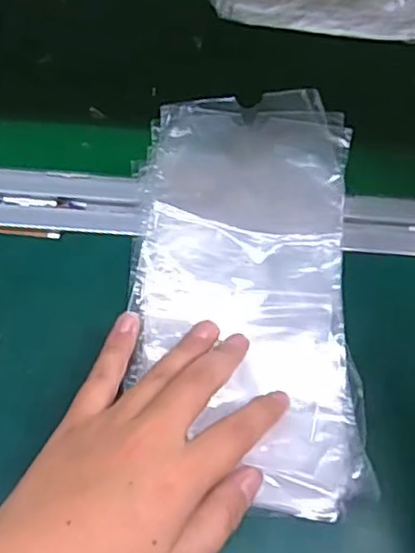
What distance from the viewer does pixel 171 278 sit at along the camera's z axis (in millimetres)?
358

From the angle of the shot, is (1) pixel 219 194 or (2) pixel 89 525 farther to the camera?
(1) pixel 219 194

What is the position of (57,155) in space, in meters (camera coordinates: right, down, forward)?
(-0.096, -0.077, 0.414)

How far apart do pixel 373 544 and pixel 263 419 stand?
0.079m

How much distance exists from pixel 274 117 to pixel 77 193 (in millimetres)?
128

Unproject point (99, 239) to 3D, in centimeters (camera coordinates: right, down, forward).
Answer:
(-6.3, -2.2, 38.3)

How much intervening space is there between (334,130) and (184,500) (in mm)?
204

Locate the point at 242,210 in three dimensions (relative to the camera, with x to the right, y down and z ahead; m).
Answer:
(0.019, -0.037, 0.377)

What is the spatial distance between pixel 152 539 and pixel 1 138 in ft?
0.894

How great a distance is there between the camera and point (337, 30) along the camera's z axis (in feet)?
1.114

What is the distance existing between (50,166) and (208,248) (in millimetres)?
120

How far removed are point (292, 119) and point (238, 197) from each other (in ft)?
0.166

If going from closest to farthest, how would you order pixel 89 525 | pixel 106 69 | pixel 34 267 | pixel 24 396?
pixel 89 525
pixel 24 396
pixel 34 267
pixel 106 69

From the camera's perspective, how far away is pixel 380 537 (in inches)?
12.66

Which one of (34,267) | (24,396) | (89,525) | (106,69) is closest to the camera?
(89,525)

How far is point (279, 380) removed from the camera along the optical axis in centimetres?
34.7

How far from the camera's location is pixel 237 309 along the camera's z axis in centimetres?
36.0

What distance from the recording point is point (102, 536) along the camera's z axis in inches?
9.92

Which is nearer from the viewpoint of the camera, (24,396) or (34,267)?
(24,396)

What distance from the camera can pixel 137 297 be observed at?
1.156 feet

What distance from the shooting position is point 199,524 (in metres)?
0.276

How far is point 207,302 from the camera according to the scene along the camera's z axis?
359 millimetres

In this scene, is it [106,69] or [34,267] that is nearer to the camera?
[34,267]
